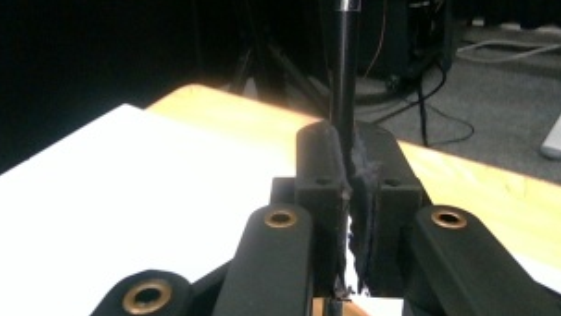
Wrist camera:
From the camera's point of view, which is nearer: point column 93, row 193 or point column 219, row 85?
Point column 93, row 193.

whether point column 524, row 158 is farther from the viewer than point column 369, row 111
Return a boolean.
False

How far away does point column 165, row 261 sit from the point where this was shot?
It's 29.5 cm away.

In terms of distance from the camera, by what margin does point column 413, row 82 exceed point column 8, row 148?
My estimate is 67.5 cm.

distance point column 524, row 158 and point column 413, row 82
Straight line: 54.3 cm.

Let me check the distance from point column 93, row 193 to point column 8, row 148.
My estimate is 68.9 cm.

Based on this photo, what's the distance between point column 219, row 85 and point column 165, row 261?
My estimate is 117.1 cm.

